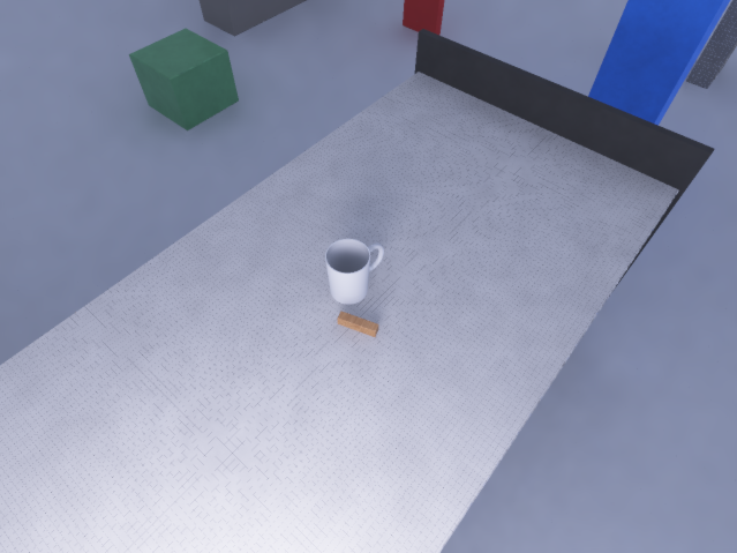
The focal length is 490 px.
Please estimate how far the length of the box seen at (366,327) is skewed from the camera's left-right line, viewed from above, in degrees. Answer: 22 deg.
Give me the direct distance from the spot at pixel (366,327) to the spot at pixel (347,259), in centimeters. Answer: 13.4 centimetres.
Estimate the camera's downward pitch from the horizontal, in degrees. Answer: 53 deg.
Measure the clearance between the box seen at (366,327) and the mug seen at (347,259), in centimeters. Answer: 2.7 centimetres.
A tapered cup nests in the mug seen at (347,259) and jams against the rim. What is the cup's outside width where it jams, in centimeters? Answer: 7.3 centimetres.
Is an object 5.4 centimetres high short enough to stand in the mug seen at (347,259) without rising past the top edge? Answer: Yes.
